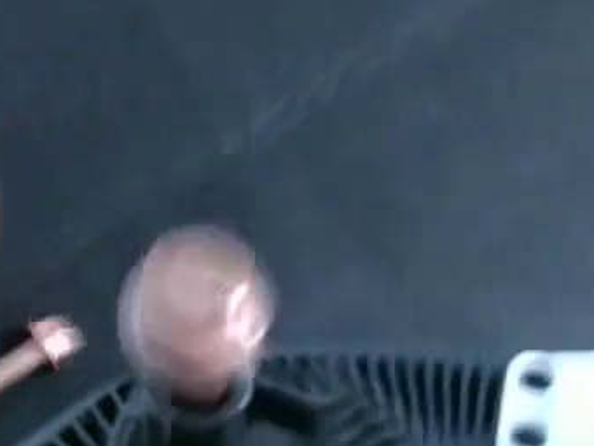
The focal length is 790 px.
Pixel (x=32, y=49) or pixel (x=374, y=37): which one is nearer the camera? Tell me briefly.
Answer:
Pixel (x=32, y=49) sits closer.
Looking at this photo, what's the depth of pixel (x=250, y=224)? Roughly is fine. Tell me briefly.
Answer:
Looks like 13 inches.
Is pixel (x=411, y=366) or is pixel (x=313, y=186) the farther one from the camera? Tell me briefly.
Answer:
Pixel (x=313, y=186) sits farther back.
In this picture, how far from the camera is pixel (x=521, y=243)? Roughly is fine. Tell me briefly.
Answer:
About 14 inches.
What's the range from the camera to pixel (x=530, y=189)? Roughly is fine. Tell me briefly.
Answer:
The camera is 15 inches from pixel (x=530, y=189).
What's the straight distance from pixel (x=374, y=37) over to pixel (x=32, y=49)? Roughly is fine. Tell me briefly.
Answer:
Straight line: 6 inches.
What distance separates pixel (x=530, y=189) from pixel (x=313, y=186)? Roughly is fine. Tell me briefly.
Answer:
Roughly 4 inches in a straight line.
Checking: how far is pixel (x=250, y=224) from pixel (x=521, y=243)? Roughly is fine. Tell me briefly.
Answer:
Somewhere around 5 inches.
